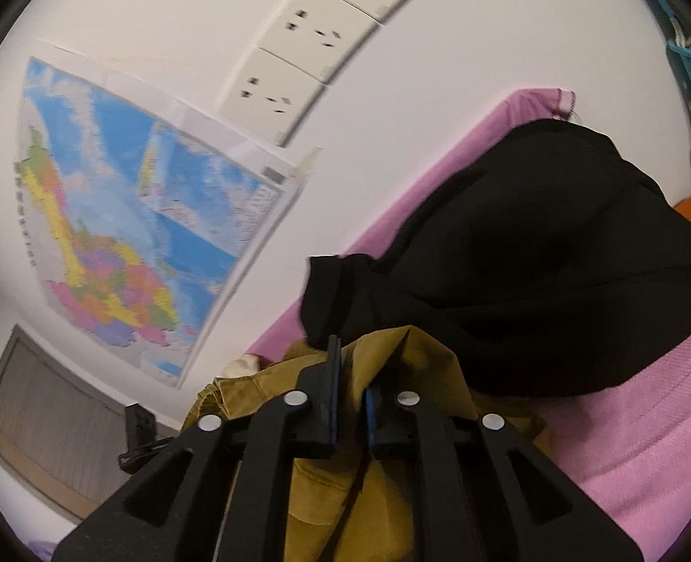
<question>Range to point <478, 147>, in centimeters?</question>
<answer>24.2 centimeters.</answer>
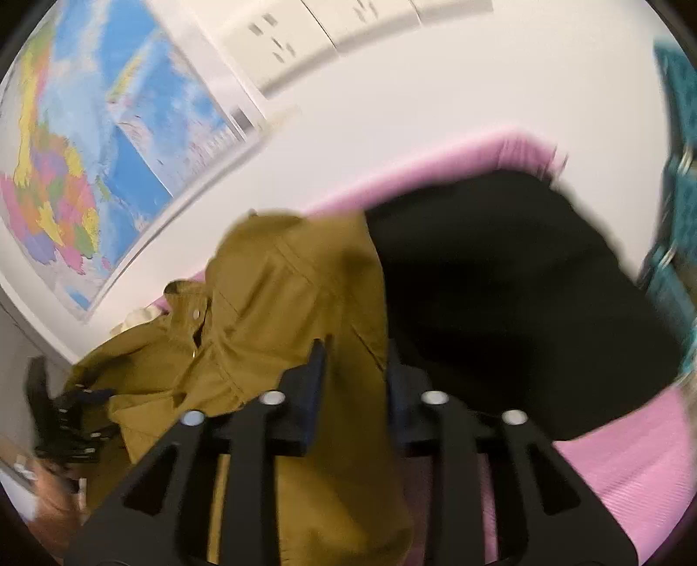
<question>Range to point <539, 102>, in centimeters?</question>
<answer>19.5 centimeters.</answer>
